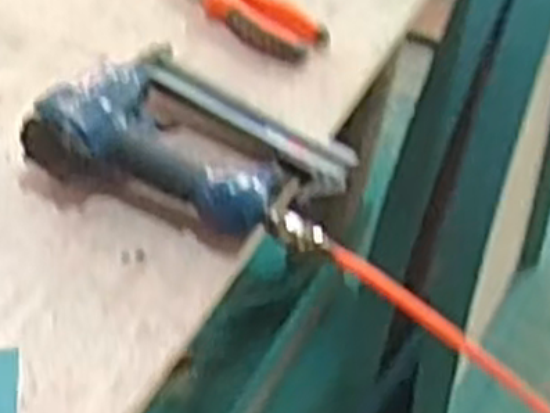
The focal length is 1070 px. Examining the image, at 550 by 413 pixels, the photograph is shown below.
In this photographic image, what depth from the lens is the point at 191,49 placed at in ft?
3.199

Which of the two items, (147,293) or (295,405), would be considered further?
(295,405)

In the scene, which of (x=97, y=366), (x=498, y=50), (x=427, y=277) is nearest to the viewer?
(x=97, y=366)

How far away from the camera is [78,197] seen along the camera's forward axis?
84.3 centimetres

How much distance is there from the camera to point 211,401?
165.1cm

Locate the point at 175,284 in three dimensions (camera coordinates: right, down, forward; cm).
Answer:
(-7.5, 5.9, 79.6)

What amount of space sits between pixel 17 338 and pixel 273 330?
0.889m

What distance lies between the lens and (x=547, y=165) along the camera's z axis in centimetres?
173.0

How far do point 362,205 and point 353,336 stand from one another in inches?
7.62

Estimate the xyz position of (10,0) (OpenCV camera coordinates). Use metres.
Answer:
(-0.243, -0.190, 0.975)

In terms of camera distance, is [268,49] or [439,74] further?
[439,74]

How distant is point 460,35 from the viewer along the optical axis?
122.2cm

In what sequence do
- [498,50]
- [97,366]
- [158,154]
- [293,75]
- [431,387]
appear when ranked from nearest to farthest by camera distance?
[97,366] → [158,154] → [293,75] → [498,50] → [431,387]

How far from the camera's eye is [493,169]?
1.278 meters

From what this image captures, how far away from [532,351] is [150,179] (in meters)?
1.158

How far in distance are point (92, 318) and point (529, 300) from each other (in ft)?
4.113

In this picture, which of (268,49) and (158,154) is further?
(268,49)

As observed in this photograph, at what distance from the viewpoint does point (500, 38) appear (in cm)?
121.6

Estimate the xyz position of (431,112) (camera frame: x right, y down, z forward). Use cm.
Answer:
(18.2, -10.9, 128.0)

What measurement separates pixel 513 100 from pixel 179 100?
1.607 feet

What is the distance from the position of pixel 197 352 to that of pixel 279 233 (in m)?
0.946

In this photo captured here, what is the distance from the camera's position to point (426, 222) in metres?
1.334

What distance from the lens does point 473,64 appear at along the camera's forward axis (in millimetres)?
1238
